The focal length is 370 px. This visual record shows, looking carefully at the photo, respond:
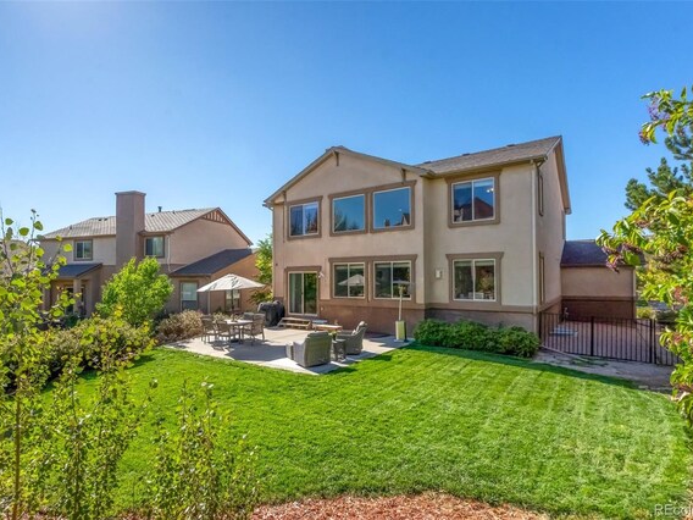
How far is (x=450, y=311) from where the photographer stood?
15484 millimetres

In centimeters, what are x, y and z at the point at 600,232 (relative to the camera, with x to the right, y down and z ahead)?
(234, -25, 341)

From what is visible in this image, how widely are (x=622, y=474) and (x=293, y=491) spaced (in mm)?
4612

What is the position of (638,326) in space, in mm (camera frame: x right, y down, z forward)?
(14585, 3317, 18464)

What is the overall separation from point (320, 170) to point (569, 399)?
14.6 meters

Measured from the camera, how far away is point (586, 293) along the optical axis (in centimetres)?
2154

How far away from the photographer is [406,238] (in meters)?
16.1

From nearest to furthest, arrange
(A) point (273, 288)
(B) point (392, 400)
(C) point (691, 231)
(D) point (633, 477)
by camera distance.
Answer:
1. (C) point (691, 231)
2. (D) point (633, 477)
3. (B) point (392, 400)
4. (A) point (273, 288)

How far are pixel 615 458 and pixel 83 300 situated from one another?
34468 mm

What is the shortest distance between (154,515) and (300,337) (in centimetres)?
1278

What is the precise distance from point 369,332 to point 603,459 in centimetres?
1163

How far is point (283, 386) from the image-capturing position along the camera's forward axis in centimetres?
930

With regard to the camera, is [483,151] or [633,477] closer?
[633,477]

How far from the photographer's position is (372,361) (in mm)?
11643

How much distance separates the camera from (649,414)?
7.33 metres

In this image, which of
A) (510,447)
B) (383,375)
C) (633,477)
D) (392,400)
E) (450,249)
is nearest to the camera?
(633,477)

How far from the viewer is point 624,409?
300 inches

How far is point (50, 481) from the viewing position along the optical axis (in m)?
3.74

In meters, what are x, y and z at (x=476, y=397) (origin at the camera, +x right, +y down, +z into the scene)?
(2.96, 3.13, 8.39)

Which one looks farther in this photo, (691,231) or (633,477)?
(633,477)

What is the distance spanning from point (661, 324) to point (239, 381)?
1651cm

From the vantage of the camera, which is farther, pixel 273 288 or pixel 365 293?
pixel 273 288

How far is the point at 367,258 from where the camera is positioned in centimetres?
1718
